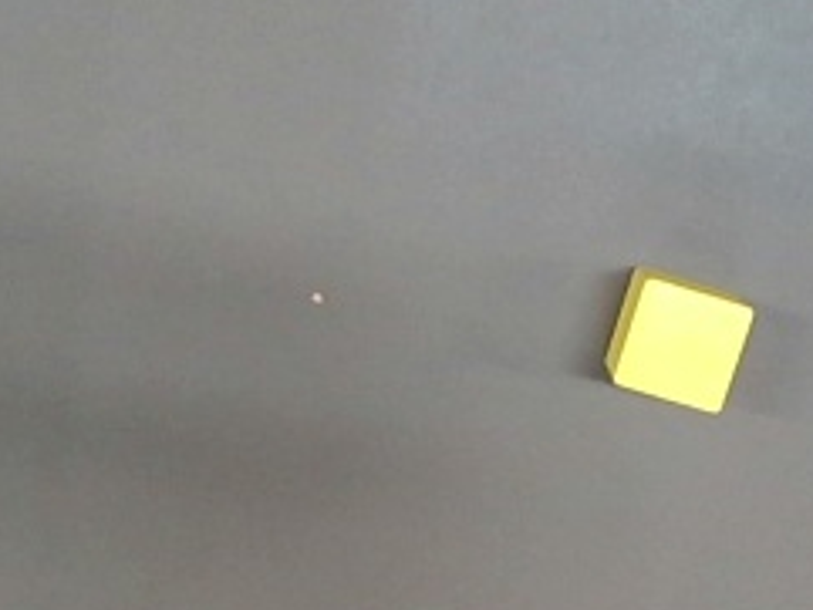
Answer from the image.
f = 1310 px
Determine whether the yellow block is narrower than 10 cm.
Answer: Yes.
